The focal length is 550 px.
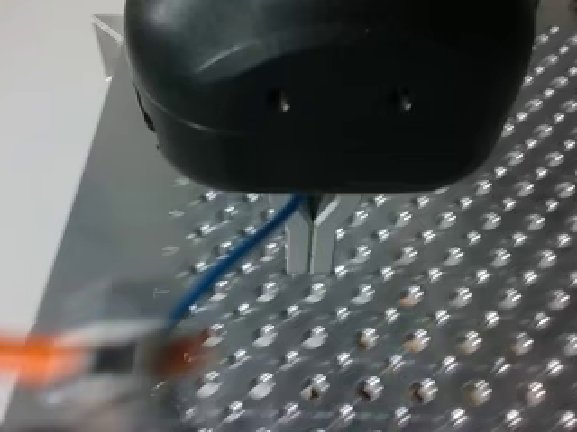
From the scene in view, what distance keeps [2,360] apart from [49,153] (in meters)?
0.122

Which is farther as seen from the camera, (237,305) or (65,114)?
(65,114)

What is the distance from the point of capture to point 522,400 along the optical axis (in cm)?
20.4

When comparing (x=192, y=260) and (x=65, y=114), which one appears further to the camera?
(x=65, y=114)

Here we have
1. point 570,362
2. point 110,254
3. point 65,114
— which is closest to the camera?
point 570,362

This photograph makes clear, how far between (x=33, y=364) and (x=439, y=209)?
185 millimetres

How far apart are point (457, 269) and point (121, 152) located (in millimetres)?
169

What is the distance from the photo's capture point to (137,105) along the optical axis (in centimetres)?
29.5

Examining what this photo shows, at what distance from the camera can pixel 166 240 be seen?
0.242 m

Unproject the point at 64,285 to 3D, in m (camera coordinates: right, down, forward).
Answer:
(-0.094, 0.029, 0.226)

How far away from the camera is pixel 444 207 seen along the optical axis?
0.259 m

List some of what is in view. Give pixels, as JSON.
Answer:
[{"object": "cable", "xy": [233, 261]}]

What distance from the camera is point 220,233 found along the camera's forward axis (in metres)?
0.245

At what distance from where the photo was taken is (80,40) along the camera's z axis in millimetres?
366

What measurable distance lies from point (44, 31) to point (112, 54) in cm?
6.4

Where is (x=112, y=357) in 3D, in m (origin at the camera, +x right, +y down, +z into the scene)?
(-0.068, 0.054, 0.207)

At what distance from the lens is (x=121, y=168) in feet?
0.876

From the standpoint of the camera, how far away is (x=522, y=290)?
0.765 ft
